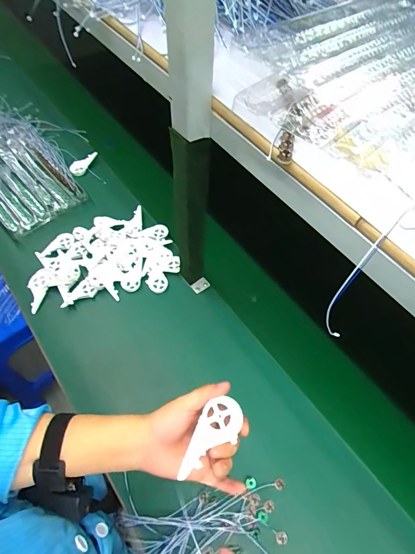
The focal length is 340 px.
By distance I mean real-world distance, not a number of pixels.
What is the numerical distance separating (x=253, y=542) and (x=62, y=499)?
13.78 inches

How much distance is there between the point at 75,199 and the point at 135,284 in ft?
1.02

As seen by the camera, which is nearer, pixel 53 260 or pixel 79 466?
pixel 79 466

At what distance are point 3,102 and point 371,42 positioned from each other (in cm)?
108.1

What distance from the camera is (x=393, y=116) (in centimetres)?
37.2

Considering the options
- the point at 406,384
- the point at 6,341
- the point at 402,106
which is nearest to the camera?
the point at 402,106

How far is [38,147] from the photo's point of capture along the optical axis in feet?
3.15

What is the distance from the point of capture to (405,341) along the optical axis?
81.8 cm

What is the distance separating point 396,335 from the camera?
2.685 feet

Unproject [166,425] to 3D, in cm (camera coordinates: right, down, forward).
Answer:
(-4.7, 16.8, 38.1)

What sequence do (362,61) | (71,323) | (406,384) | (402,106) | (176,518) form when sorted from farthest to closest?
(406,384), (71,323), (176,518), (362,61), (402,106)

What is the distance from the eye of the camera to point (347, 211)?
1.148ft

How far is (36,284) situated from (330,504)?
2.382 ft

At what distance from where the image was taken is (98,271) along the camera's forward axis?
0.79m

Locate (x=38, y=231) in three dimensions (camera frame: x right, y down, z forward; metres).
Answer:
(-0.425, -0.115, 0.849)

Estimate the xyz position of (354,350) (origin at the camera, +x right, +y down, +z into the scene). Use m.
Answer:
(0.378, 0.190, 0.866)

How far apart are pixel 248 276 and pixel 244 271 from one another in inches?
0.71

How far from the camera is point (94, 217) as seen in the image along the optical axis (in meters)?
0.86

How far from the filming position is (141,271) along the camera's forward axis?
0.81m

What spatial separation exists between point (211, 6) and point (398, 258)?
1.036 ft

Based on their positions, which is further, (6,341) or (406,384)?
(6,341)

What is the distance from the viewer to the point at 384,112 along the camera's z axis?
1.213 feet

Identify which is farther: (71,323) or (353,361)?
(353,361)
